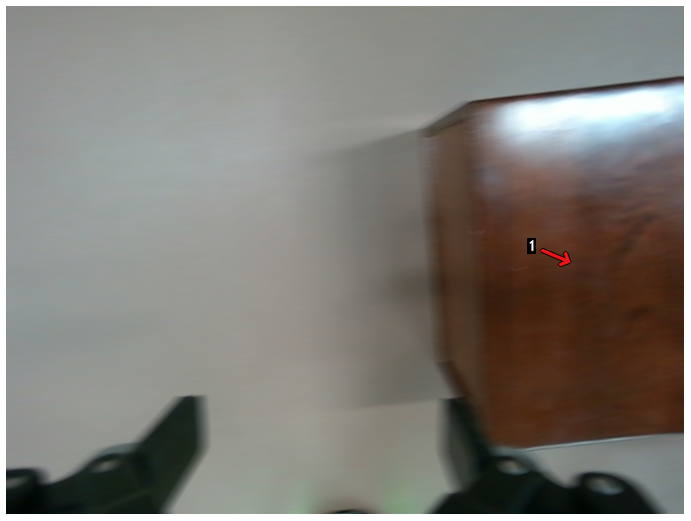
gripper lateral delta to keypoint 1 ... Right 21.2 cm
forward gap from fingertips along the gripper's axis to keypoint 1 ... 21.7 cm
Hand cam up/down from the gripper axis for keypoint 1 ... Up
